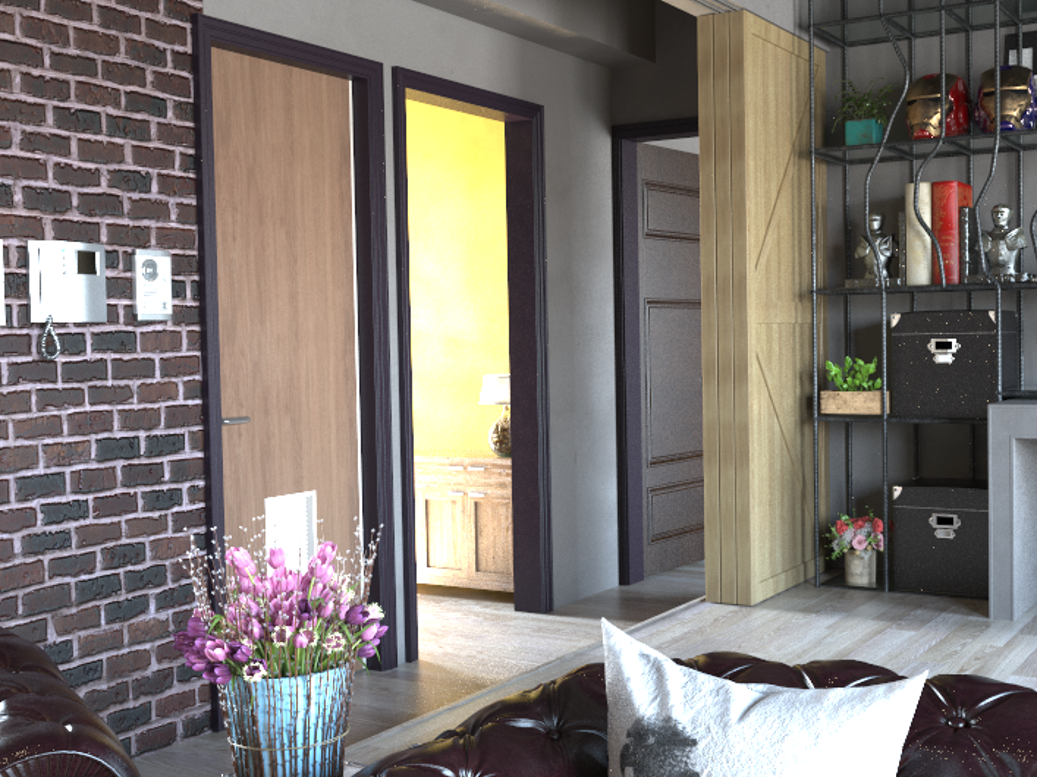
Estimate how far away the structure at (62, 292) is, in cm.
410.1
